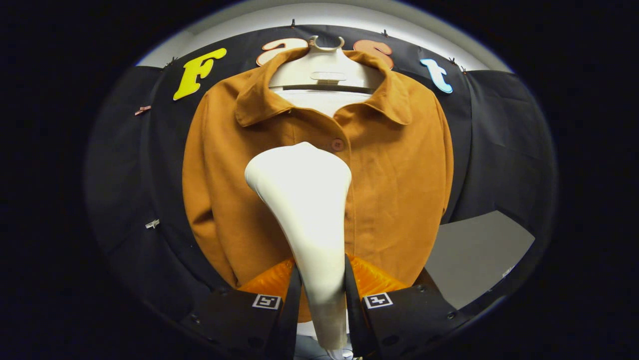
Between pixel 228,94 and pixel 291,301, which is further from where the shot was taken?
Pixel 228,94.
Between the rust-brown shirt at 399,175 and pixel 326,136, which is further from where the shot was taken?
The rust-brown shirt at 399,175.
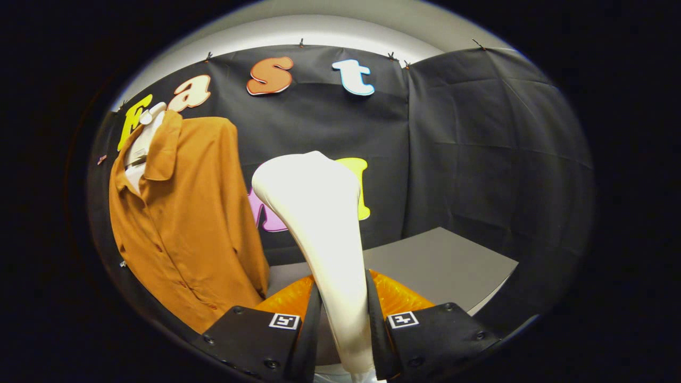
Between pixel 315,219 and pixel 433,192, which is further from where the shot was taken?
Pixel 433,192.
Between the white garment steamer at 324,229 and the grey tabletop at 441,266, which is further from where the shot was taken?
The grey tabletop.
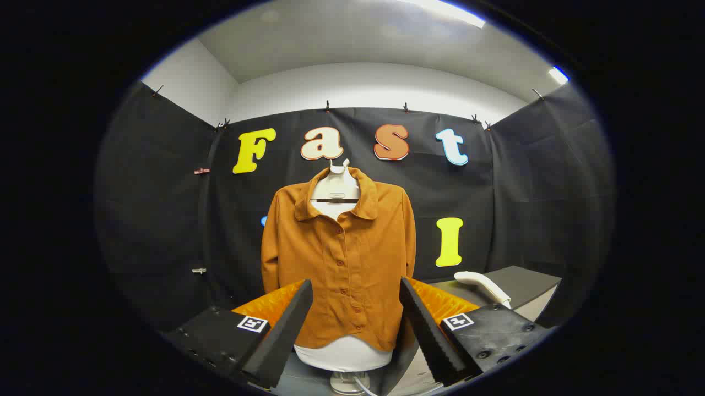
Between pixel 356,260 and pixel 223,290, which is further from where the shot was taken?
Pixel 223,290.
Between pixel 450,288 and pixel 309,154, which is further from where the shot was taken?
Pixel 309,154.
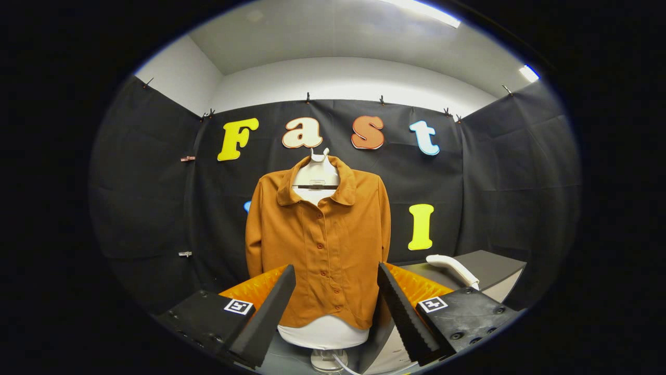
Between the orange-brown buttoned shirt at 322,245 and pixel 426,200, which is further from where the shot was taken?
Pixel 426,200.
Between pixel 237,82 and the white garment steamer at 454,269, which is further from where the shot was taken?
Pixel 237,82.
